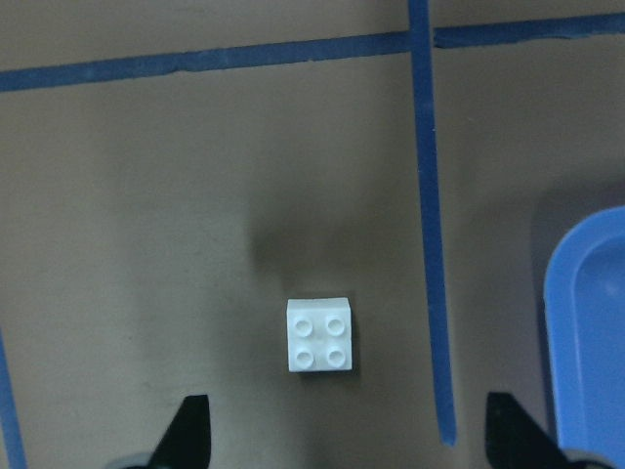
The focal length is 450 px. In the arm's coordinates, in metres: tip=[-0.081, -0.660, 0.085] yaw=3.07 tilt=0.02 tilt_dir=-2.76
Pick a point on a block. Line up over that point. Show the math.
Block: pixel (320, 334)
Where the gripper would land: (338, 337)
Offset right in the picture ≈ -0.008 m
Offset up in the picture ≈ 0.001 m
Picture right, in the arm's axes = (cos(yaw), sin(yaw)) = (cos(3.07), sin(3.07)) = (-0.997, 0.072)
Picture up, in the arm's axes = (-sin(yaw), cos(yaw)) = (-0.072, -0.997)
Move = offset right × picture right + offset up × picture up = -0.008 × (-0.997, 0.072) + 0.001 × (-0.072, -0.997) = (0.008, -0.002) m
Goal = tip + move = (-0.081, -0.660) + (0.008, -0.002) = (-0.073, -0.662) m
Distance to move = √(0.008² + (-0.002)²) = 0.008 m
Lined up before the move (within 0.02 m)? 0.008 < 0.02, so yes
